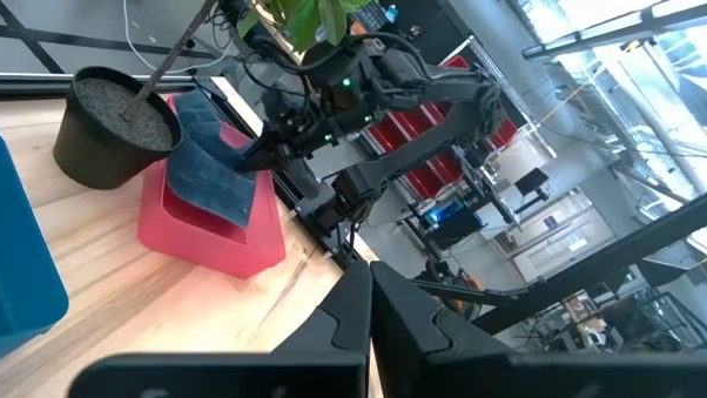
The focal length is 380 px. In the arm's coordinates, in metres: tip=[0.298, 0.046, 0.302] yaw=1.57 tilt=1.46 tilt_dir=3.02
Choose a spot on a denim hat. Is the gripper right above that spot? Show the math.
Denim hat: pixel (210, 170)
Spot straight below the gripper: below the picture
Offset right in the picture ≈ -0.030 m
Offset up in the picture ≈ 0.386 m
Picture right, in the arm's axes = (cos(yaw), sin(yaw)) = (cos(1.57), sin(1.57)) = (0.001, 1.000)
Picture up, in the arm's axes = (-sin(yaw), cos(yaw)) = (-1.000, 0.001)
Move = offset right * picture right + offset up * picture up = -0.030 * (0.001, 1.000) + 0.386 * (-1.000, 0.001) = (-0.386, -0.030) m
New position = tip + move = (0.298, 0.046) + (-0.386, -0.030) = (-0.088, 0.016) m
Length of the move = sqrt((-0.386)^2 + (-0.030)^2) = 0.387 m
Lined up (within 0.02 m)? 0.387 >= 0.02, so no
